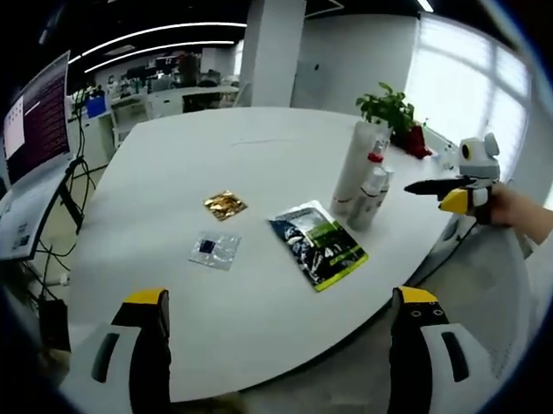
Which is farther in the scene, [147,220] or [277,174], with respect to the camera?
[277,174]

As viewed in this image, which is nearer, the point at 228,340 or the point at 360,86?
the point at 228,340

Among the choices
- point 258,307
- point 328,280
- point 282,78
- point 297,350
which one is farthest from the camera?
point 282,78

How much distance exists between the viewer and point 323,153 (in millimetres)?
602

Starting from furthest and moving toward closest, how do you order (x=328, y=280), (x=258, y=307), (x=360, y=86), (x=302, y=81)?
(x=302, y=81) → (x=360, y=86) → (x=328, y=280) → (x=258, y=307)

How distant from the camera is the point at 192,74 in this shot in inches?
108.29

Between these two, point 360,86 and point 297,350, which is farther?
point 360,86

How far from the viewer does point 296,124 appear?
84.7 cm

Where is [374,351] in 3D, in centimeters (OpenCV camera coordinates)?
(12.9, 19.3, 16.3)

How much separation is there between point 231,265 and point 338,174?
38.5 centimetres

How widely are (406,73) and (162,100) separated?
3.136 metres

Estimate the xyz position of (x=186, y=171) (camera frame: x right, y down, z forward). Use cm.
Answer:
(-22.6, -8.9, 42.3)

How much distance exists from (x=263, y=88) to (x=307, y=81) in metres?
1.084

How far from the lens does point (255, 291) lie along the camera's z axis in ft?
0.745

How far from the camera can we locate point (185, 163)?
453 mm

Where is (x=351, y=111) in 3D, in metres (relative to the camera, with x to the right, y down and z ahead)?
(1.201, -1.549, 2.539)

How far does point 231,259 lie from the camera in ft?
0.854

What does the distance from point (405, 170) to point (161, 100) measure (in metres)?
2.432

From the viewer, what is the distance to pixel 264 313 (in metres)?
0.204

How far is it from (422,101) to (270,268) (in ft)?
8.809

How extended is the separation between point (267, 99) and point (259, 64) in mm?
632

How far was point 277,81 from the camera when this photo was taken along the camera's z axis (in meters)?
2.528

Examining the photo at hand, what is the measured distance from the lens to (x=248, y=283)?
0.771ft
